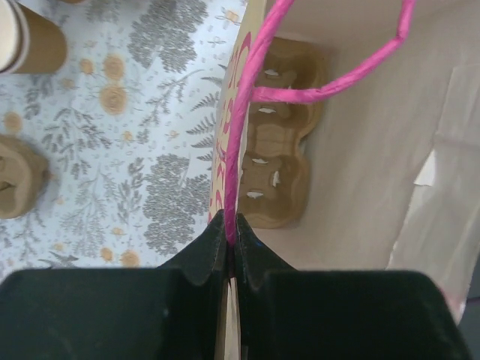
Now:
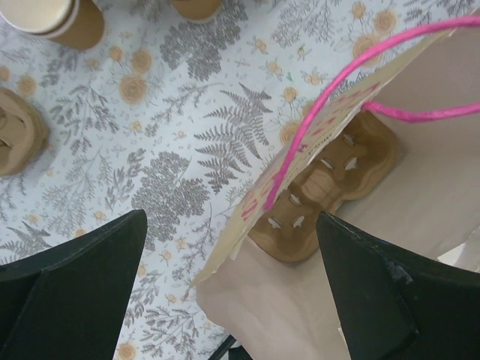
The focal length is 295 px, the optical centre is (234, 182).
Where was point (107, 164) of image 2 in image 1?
[110, 181]
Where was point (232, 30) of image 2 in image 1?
[198, 8]
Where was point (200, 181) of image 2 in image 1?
[205, 176]
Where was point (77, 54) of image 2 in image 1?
[50, 77]
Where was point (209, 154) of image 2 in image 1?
[207, 147]
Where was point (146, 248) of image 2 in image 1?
[170, 253]
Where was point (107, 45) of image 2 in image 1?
[75, 60]
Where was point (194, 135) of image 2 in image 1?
[187, 131]
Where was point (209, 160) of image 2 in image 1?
[208, 154]
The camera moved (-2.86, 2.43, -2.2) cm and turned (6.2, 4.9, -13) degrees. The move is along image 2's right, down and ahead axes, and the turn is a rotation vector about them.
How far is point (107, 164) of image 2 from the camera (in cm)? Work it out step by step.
In image 1: (110, 181)
Lens distortion: small
Corrected for the turn = (110, 181) rotated by (-6.2, -4.9, 13) degrees = (79, 181)
Parallax in x = 79 - 107 = -28 px
Pixels from centre = 79 - 234 = -155 px
Depth = (focal length * move right - pixels from centre * move ahead) / parallax = (295 * (-2.86) - (-155) * (-2.2)) / (-28) = (-843.7 - 341) / (-28) = -1184.7 / (-28) = 42.3 cm
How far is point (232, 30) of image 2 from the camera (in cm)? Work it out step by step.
In image 1: (198, 8)
Lens distortion: small
Corrected for the turn = (198, 8) rotated by (-6.2, -4.9, 13) degrees = (210, 41)
Parallax in x = 210 - 232 = -22 px
Pixels from centre = 210 - 234 = -24 px
Depth = (focal length * move right - pixels from centre * move ahead) / parallax = (295 * (-2.86) - (-24) * (-2.2)) / (-22) = (-843.7 - 52.8) / (-22) = -896.5 / (-22) = 40.8 cm
